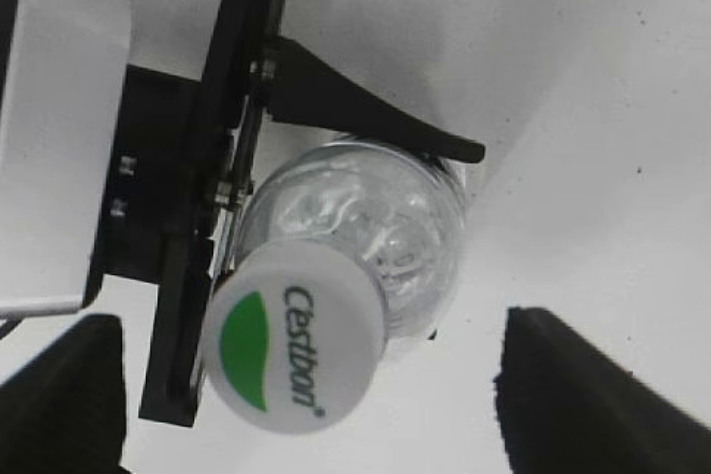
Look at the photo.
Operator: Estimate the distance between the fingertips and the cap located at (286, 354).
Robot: 5 millimetres
